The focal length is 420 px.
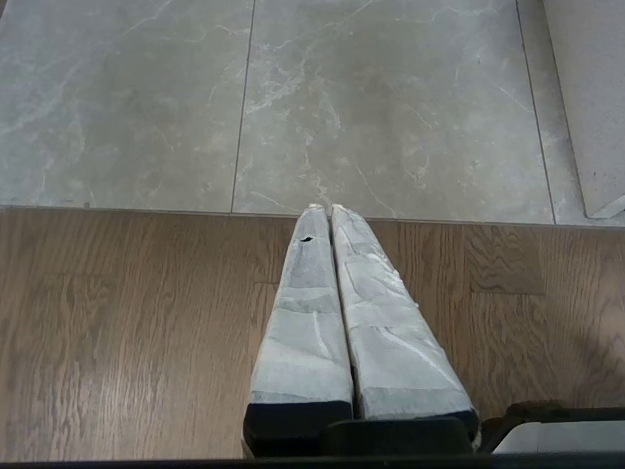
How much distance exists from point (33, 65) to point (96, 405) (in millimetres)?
752

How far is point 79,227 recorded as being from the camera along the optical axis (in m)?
0.78

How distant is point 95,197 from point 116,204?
1.87 inches

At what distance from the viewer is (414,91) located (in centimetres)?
91.6

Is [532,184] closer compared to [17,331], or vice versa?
[17,331]

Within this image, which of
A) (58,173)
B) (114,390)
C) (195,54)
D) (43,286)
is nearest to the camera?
(114,390)

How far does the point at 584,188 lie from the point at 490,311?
1.015 feet

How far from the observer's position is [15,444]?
64.7 cm

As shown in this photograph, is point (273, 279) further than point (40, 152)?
No

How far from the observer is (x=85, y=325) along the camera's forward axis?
717mm

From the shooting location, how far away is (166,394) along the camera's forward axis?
26.84 inches

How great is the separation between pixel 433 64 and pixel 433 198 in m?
0.33

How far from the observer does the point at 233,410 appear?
0.67 m

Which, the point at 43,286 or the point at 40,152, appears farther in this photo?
the point at 40,152

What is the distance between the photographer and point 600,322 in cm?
75.2

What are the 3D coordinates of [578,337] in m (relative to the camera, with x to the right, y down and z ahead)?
(0.455, 0.176, 0.744)

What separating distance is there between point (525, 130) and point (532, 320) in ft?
1.28

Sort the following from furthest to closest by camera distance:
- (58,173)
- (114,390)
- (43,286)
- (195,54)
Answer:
(195,54)
(58,173)
(43,286)
(114,390)

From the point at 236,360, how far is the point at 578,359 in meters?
0.58

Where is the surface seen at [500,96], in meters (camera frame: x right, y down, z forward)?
(0.396, -0.290, 0.917)

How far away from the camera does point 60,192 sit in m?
0.81

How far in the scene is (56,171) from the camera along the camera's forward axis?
32.31 inches

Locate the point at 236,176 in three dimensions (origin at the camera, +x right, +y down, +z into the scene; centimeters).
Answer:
(-15.1, -11.4, 83.2)
